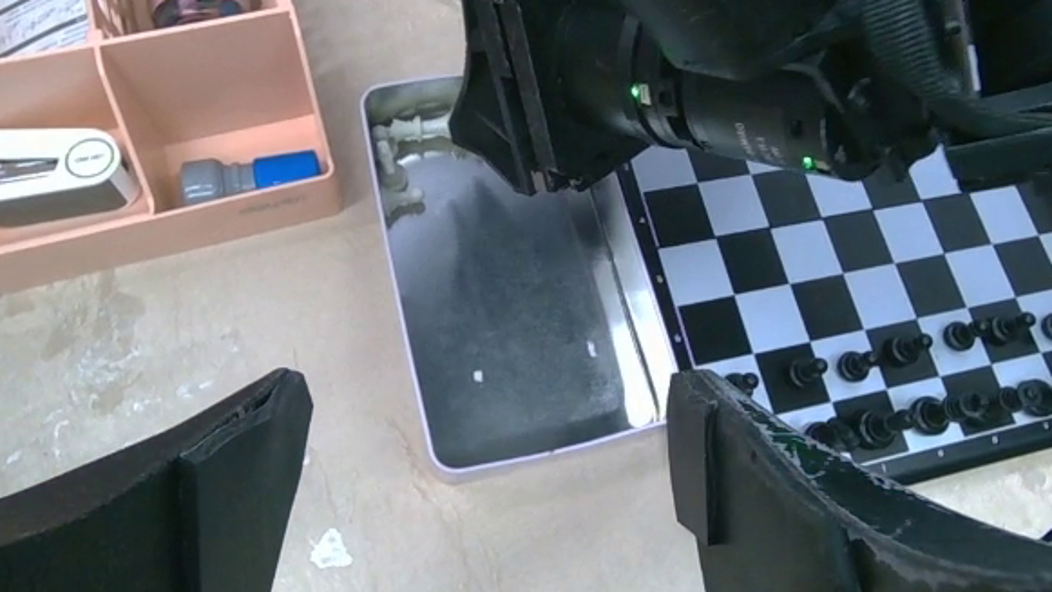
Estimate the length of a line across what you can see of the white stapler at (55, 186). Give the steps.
Physical span ≈ 4.0 cm
Endpoints: (55, 129), (55, 219)
Span in the image = 219 − 129 = 90 px
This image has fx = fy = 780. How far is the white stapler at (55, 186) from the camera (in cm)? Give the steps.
Distance from the camera = focal length × physical span ÷ span in the image = 780 × 4.0 ÷ 90 = 34.7 cm
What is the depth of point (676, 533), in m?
0.369
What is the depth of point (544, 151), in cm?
29.0
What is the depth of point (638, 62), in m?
0.246
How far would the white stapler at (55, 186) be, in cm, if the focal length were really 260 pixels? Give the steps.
Distance from the camera = focal length × physical span ÷ span in the image = 260 × 4.0 ÷ 90 = 11.6 cm
